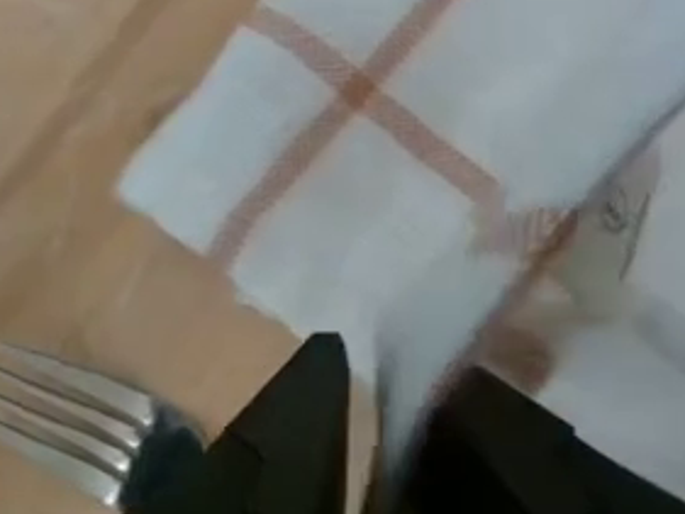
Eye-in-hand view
pixel (510, 464) vs the fork near (71, 420), which is further away
Format: JSON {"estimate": "fork near (71, 420)"}
does pixel (564, 140) sit further than 0.1m away from the lens
Format: JSON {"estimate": true}
What's the depth to pixel (452, 62) (m)? Format: JSON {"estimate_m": 0.182}
What's the distance to pixel (613, 286) from the camera position (m)? Format: JSON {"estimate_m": 0.169}
